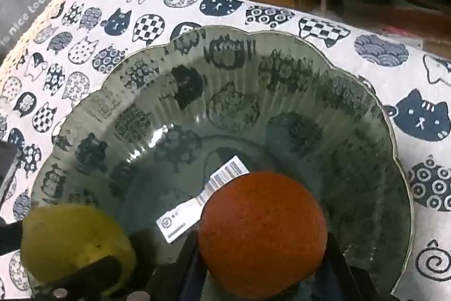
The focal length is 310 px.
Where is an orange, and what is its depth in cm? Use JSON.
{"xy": [263, 229], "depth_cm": 9.3}
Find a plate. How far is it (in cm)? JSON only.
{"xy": [221, 93], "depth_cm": 23.3}
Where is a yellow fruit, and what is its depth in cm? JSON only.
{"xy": [63, 238], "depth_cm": 14.5}
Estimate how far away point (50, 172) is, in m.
0.207
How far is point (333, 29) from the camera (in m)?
0.218
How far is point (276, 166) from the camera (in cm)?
20.6
